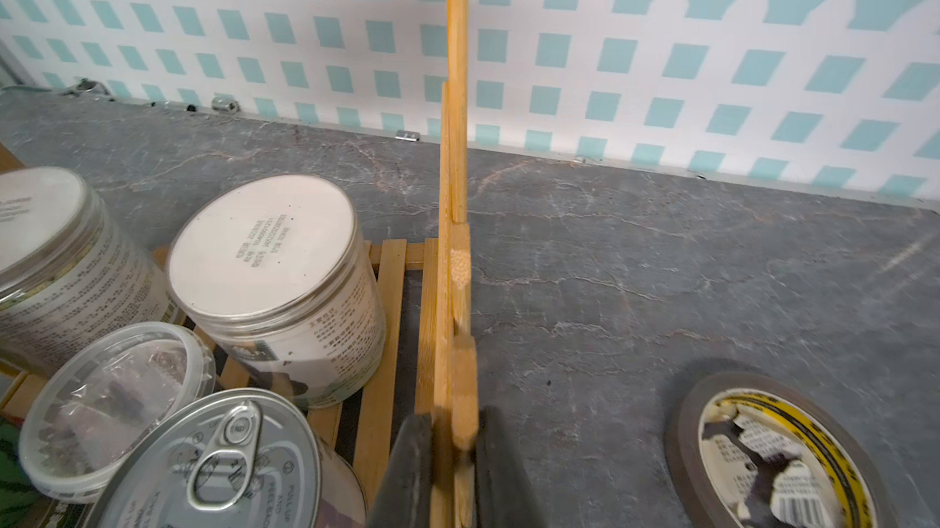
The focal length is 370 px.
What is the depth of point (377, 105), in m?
0.459
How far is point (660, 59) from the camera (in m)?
0.353
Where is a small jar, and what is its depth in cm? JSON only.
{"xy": [268, 264], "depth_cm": 16.6}
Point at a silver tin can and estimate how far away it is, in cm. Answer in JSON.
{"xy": [231, 494], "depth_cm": 12.5}
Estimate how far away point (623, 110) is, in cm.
39.3
